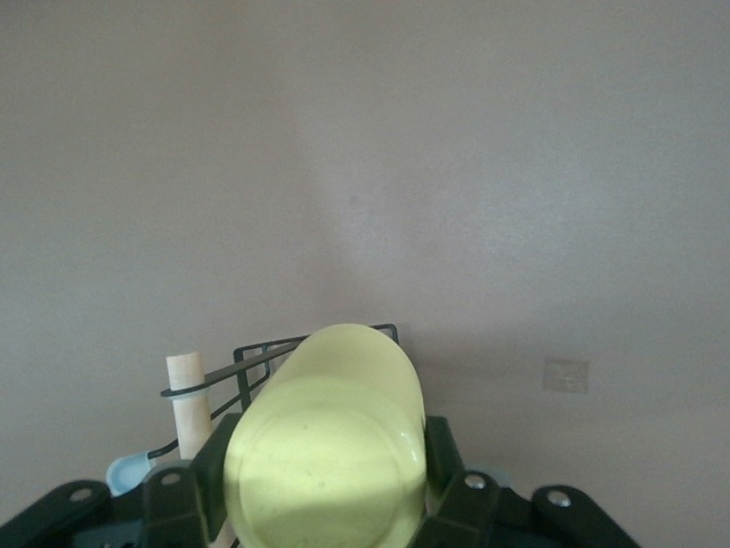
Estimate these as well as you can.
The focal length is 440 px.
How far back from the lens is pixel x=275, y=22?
about 14 inches

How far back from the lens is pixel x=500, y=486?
about 5 inches

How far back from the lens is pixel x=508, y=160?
about 13 inches

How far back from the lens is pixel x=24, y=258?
about 16 inches

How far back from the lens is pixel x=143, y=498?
about 4 inches

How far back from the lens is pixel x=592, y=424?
about 12 inches

